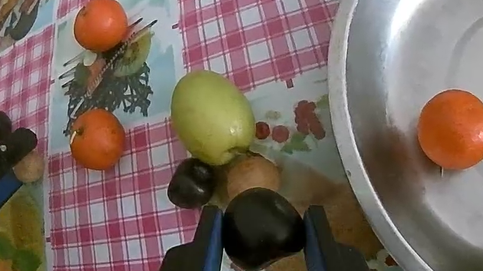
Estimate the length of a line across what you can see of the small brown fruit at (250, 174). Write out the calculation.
Real size ≈ 2.7 cm
Edges: (224, 180), (279, 169)
Size in the image = √((279 - 224)² + (180 - 169)²) = 56 px
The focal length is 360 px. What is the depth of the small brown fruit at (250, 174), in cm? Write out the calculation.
Depth = focal length · real size / size in the image = 360 · 2.7 / 56 = 17.4 cm
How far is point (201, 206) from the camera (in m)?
0.182
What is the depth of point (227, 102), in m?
0.170
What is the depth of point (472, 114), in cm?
13.7
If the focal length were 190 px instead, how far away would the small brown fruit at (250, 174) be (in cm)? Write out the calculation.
Depth = focal length · real size / size in the image = 190 · 2.7 / 56 = 9.2 cm
